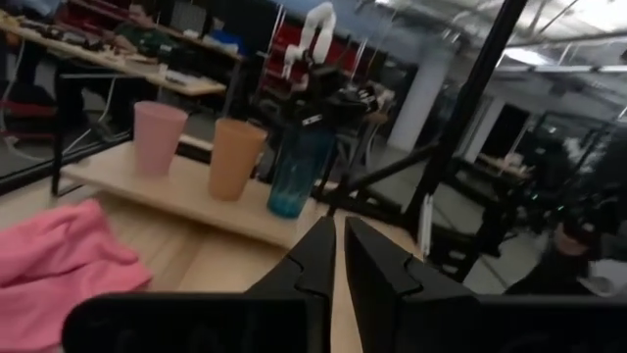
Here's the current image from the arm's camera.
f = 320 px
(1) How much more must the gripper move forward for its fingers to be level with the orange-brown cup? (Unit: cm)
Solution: 39.3
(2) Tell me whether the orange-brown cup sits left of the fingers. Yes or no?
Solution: yes
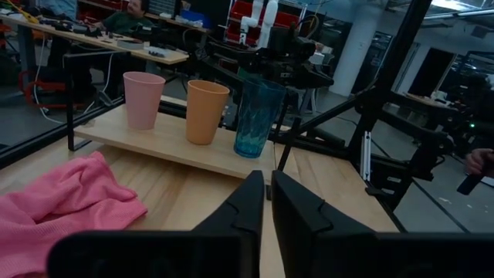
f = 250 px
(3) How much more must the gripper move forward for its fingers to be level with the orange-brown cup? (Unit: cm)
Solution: 38.1
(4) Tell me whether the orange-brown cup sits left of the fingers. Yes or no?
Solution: yes
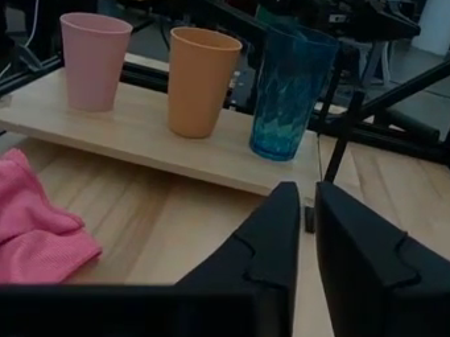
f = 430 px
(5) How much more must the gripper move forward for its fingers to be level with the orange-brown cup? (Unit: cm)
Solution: 37.8
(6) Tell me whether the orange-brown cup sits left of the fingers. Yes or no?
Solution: yes
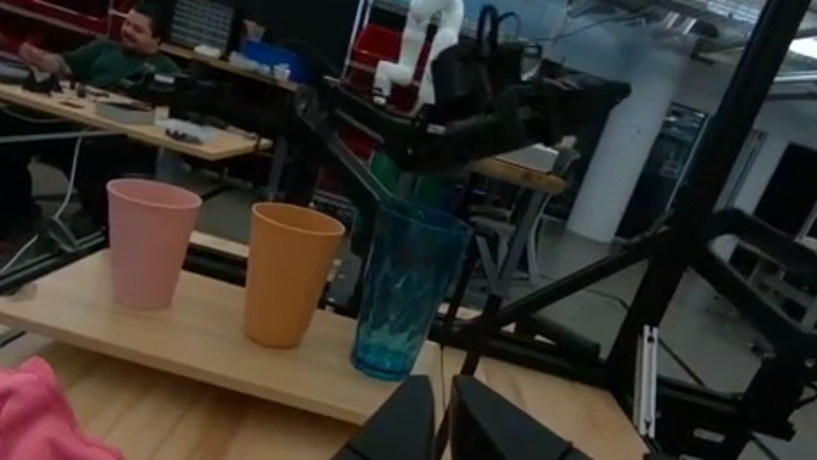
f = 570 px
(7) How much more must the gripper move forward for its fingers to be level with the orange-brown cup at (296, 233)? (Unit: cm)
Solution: 37.9
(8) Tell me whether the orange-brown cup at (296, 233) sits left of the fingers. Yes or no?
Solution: yes
